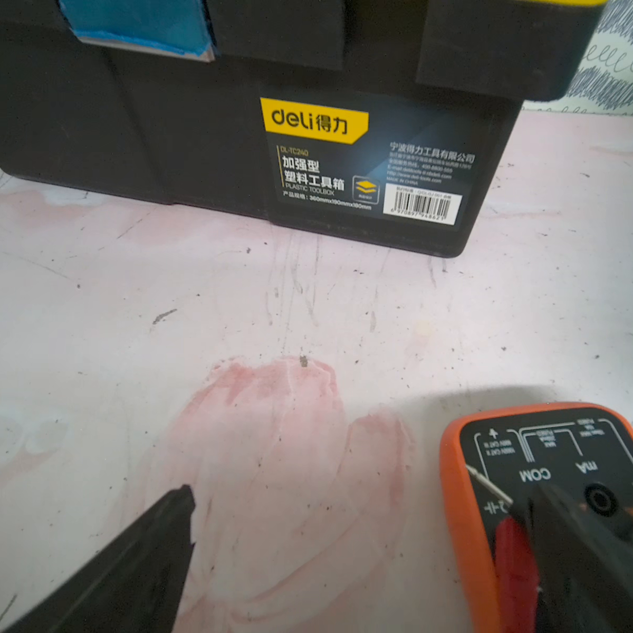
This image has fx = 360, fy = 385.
Input: What's the approach-axis offset to the yellow-lidded black toolbox at (192,109) from the fingertips?
Output: I'd say 145 mm.
Input: Gripper-to-yellow-lidded black toolbox at (192,109) alignment offset, please.
Output: Adjust 88 mm to the left and 91 mm up.
